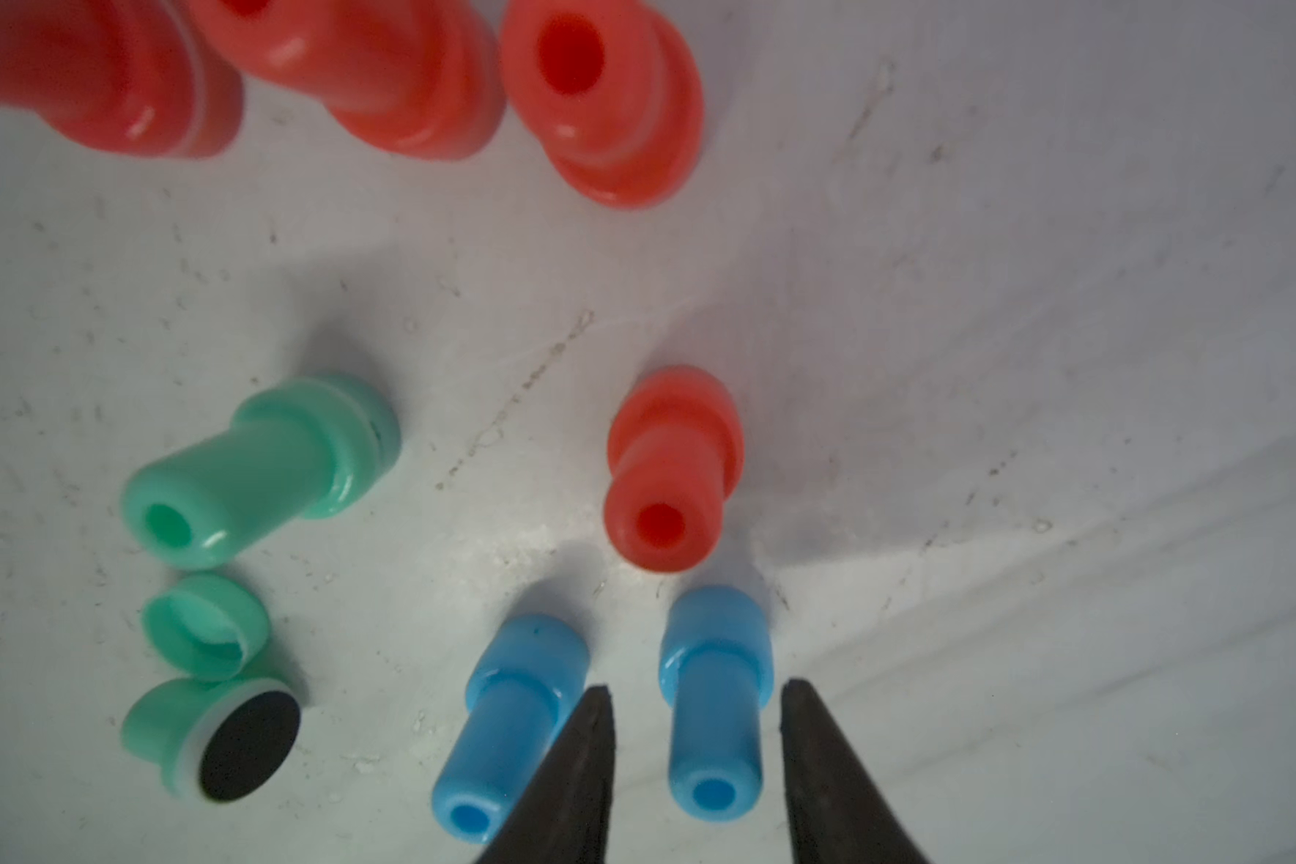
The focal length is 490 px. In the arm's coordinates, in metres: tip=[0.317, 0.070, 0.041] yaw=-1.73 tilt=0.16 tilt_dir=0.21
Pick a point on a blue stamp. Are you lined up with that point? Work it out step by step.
Blue stamp: at (519, 723)
Spot straight below the gripper: (698, 701)
Error right in the image ~ -0.039 m
Error up in the image ~ -0.011 m
Image right, in the arm's axes = (cos(yaw), sin(yaw)) = (cos(-1.73), sin(-1.73)) = (-0.159, -0.987)
Image up, in the arm's axes = (-sin(yaw), cos(yaw)) = (0.987, -0.159)
Move = error right * image right + error up * image up = -0.039 * (-0.159, -0.987) + (-0.011) * (0.987, -0.159) = (-0.005, 0.040) m
Target = tip + move = (0.317, 0.070) + (-0.005, 0.040) = (0.312, 0.110) m
Distance to move = sqrt((-0.005)**2 + 0.040**2) = 0.040 m
Lined up (within 0.02 m)? 0.040 >= 0.02, so no
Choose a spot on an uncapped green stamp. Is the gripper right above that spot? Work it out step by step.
Uncapped green stamp: at (220, 736)
Spot straight below the gripper: (698, 701)
Error right in the image ~ -0.116 m
Error up in the image ~ -0.025 m
Image right, in the arm's axes = (cos(yaw), sin(yaw)) = (cos(-1.73), sin(-1.73)) = (-0.159, -0.987)
Image up, in the arm's axes = (-sin(yaw), cos(yaw)) = (0.987, -0.159)
Move = error right * image right + error up * image up = -0.116 * (-0.159, -0.987) + (-0.025) * (0.987, -0.159) = (-0.006, 0.118) m
Target = tip + move = (0.317, 0.070) + (-0.006, 0.118) = (0.311, 0.188) m
Distance to move = sqrt((-0.006)**2 + 0.118**2) = 0.118 m
Lined up (within 0.02 m)? 0.118 >= 0.02, so no
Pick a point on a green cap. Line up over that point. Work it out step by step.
Green cap: at (204, 625)
Spot straight below the gripper: (698, 701)
Error right in the image ~ -0.131 m
Error up in the image ~ -0.009 m (measured in the arm's xy plane; from this camera angle, the point appears above the landing spot)
Image right, in the arm's axes = (cos(yaw), sin(yaw)) = (cos(-1.73), sin(-1.73)) = (-0.159, -0.987)
Image up, in the arm's axes = (-sin(yaw), cos(yaw)) = (0.987, -0.159)
Move = error right * image right + error up * image up = -0.131 * (-0.159, -0.987) + (-0.009) * (0.987, -0.159) = (0.012, 0.131) m
Target = tip + move = (0.317, 0.070) + (0.012, 0.131) = (0.329, 0.201) m
Distance to move = sqrt(0.012**2 + 0.131**2) = 0.132 m
Lined up to begin with (within 0.02 m)? 0.132 >= 0.02, so no
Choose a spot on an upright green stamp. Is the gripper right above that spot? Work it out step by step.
Upright green stamp: at (258, 473)
Spot straight below the gripper: (698, 701)
Error right in the image ~ -0.075 m
Error up in the image ~ 0.045 m
Image right, in the arm's axes = (cos(yaw), sin(yaw)) = (cos(-1.73), sin(-1.73)) = (-0.159, -0.987)
Image up, in the arm's axes = (-sin(yaw), cos(yaw)) = (0.987, -0.159)
Move = error right * image right + error up * image up = -0.075 * (-0.159, -0.987) + 0.045 * (0.987, -0.159) = (0.056, 0.067) m
Target = tip + move = (0.317, 0.070) + (0.056, 0.067) = (0.373, 0.137) m
Distance to move = sqrt(0.056**2 + 0.067**2) = 0.087 m
Lined up (within 0.02 m)? 0.087 >= 0.02, so no
